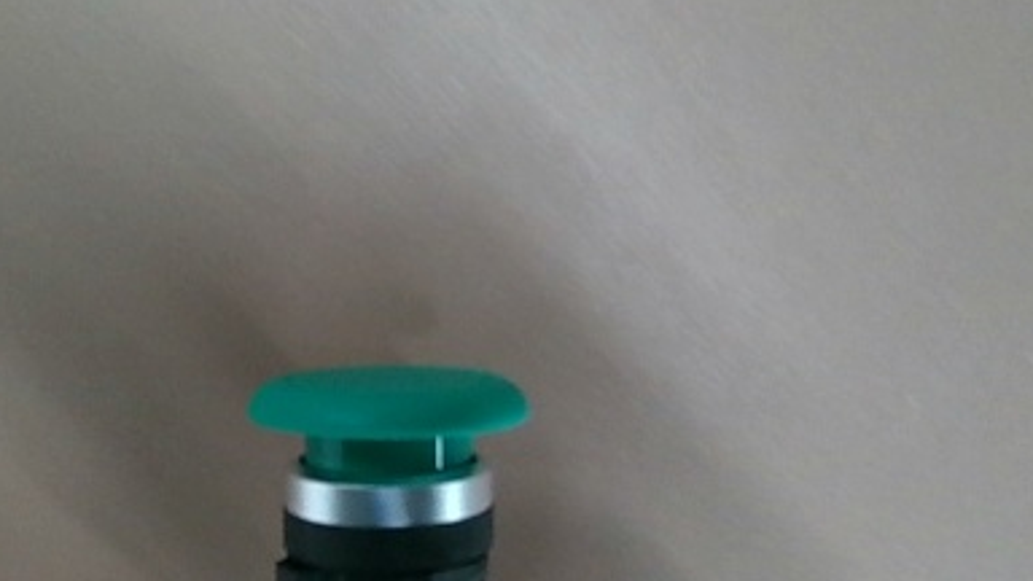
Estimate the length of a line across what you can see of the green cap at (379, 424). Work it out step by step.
Actual span ≈ 3.5 cm
Opposite edges: (262, 424), (515, 424)
Apparent span = 515 - 262 = 253 px
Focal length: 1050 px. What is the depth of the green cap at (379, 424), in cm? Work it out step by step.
Depth = focal length * actual span / apparent span = 1050 * 3.5 / 253 = 14.5 cm
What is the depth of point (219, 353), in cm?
19.2
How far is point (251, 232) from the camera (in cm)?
18.9
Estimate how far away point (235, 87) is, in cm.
18.5
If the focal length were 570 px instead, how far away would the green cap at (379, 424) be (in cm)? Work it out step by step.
Depth = focal length * actual span / apparent span = 570 * 3.5 / 253 = 7.9 cm
